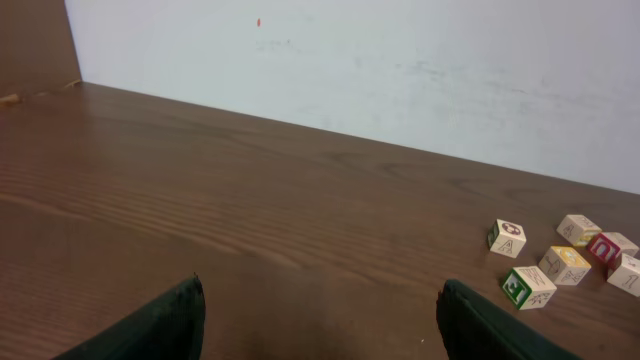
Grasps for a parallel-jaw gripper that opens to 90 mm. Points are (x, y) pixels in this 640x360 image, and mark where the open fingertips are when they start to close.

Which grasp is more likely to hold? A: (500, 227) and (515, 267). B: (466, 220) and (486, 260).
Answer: A

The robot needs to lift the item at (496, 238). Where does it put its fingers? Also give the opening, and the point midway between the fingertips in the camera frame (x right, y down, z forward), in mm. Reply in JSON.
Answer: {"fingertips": [[480, 237], [524, 251]], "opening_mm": 52, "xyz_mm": [217, 76, 388]}

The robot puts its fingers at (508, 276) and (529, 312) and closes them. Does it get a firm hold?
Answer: Yes

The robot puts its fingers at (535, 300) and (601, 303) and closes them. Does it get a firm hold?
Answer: No

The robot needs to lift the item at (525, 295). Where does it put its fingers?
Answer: [[496, 273], [553, 311]]

